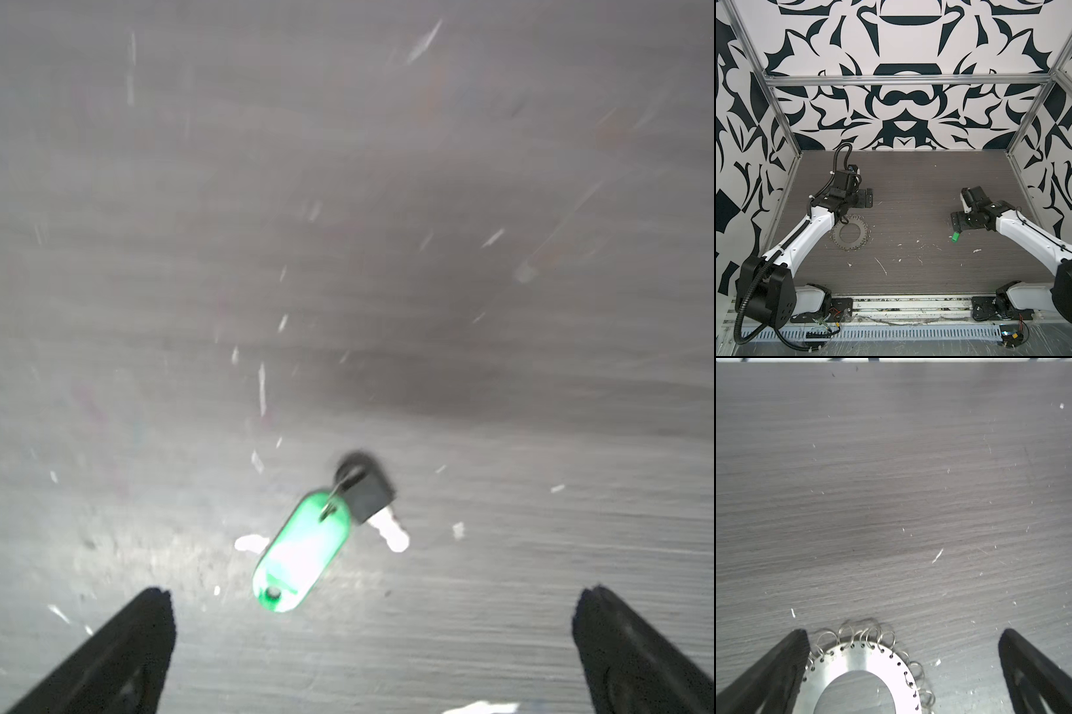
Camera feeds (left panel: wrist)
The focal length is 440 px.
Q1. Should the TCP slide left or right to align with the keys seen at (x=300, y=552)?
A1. Left.

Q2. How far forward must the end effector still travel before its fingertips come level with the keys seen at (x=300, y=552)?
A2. 5.4 cm.

